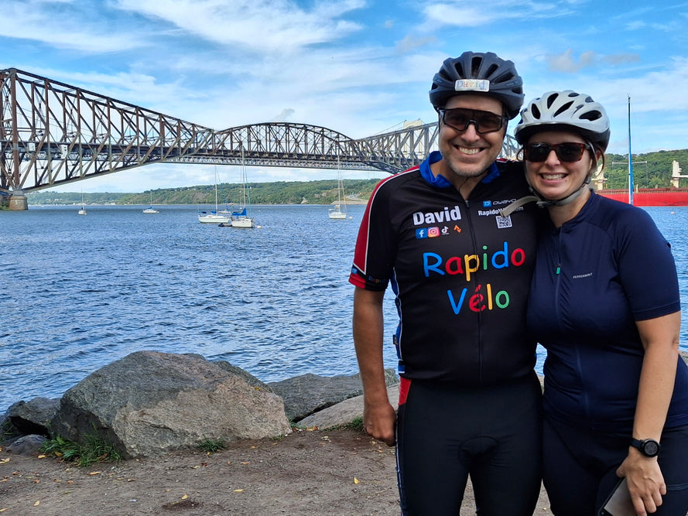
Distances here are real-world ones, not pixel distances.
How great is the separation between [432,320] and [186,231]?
6774cm

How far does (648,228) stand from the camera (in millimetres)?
2067

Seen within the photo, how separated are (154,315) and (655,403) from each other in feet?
59.3

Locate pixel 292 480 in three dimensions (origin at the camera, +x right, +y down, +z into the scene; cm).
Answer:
(-34, 145, 491)

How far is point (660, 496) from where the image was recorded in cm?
209

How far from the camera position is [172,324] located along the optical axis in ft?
58.1

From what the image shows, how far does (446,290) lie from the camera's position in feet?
7.76

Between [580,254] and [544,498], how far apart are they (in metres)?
2.79

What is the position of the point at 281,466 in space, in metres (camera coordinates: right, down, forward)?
(-0.43, 1.44, 5.20)

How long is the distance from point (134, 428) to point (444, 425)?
12.0 ft

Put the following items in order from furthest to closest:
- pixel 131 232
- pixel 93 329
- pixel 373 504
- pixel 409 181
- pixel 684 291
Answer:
1. pixel 131 232
2. pixel 684 291
3. pixel 93 329
4. pixel 373 504
5. pixel 409 181

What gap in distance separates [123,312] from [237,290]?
497cm

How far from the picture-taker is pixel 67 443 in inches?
223

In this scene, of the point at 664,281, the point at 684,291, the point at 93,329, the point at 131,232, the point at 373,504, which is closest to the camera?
the point at 664,281

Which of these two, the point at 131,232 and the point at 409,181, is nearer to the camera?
the point at 409,181

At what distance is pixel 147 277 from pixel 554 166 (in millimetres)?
28148

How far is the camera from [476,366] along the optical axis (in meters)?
2.34

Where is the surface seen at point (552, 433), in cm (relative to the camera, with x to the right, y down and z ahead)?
(64, 54, 229)

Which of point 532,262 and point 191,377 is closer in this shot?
point 532,262

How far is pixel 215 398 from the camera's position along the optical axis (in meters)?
5.91

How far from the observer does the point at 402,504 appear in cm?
249

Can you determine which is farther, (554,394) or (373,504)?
(373,504)

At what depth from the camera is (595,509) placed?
222 centimetres
